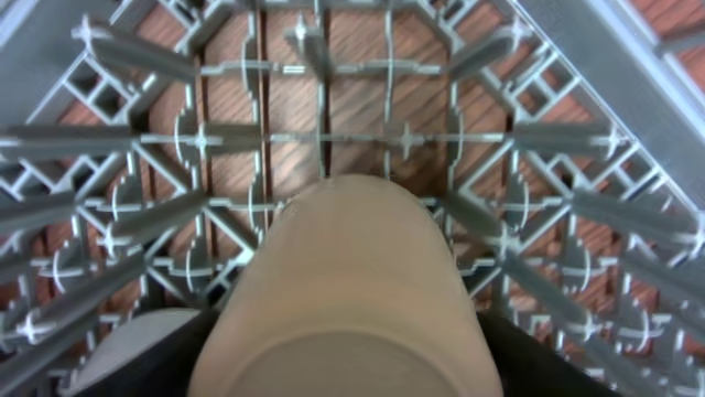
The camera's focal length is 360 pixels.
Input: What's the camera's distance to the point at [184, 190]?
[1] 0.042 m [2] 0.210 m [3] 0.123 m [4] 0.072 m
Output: [2]
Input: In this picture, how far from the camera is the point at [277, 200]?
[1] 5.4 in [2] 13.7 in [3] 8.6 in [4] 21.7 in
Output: [3]
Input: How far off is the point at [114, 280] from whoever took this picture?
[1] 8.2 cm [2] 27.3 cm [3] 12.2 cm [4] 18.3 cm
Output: [4]
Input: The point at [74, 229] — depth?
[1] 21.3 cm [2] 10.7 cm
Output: [1]
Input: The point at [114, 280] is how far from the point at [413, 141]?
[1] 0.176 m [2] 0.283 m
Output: [1]
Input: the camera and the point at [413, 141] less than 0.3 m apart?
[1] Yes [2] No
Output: [1]
